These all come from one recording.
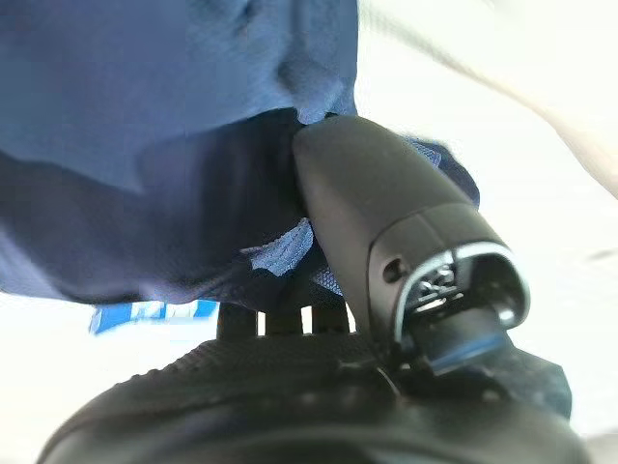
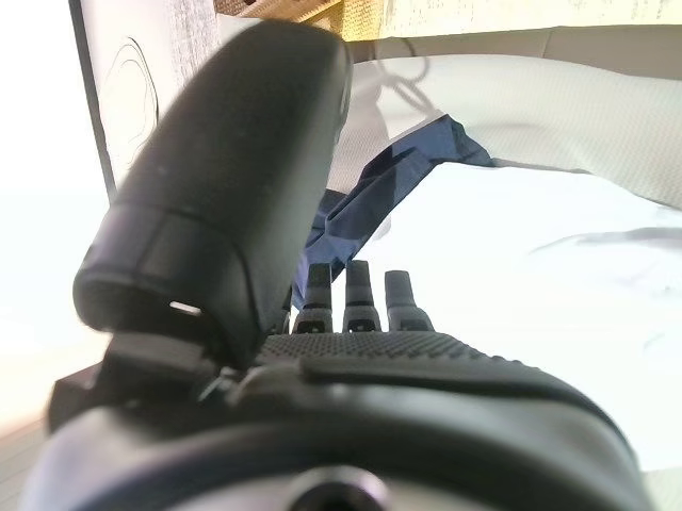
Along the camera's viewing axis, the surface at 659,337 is 21.8 cm out.
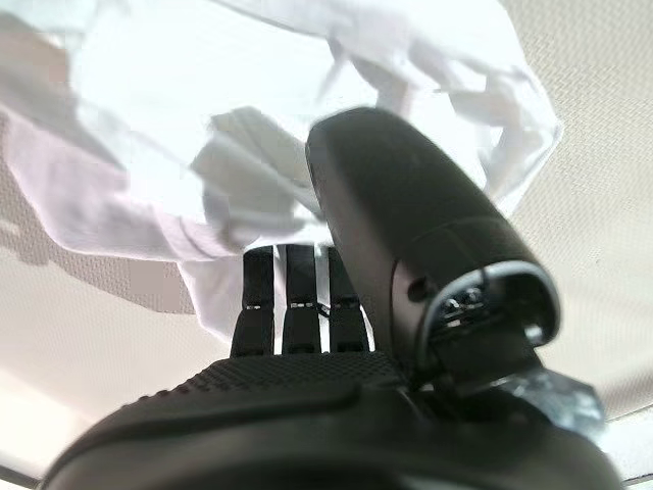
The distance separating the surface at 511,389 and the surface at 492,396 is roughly 0.3 cm.
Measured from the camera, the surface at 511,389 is 4.7 cm away.
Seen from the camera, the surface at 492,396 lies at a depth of 4.7 cm.
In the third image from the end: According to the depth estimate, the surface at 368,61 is 26.2 cm from the camera.
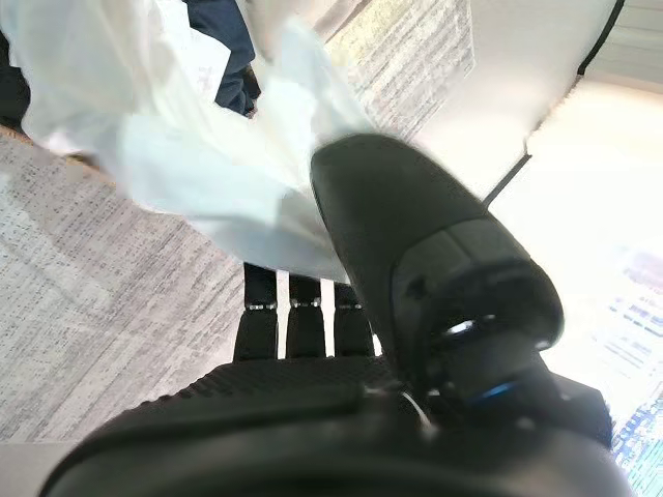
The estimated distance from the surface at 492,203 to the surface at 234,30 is 199.4 cm.
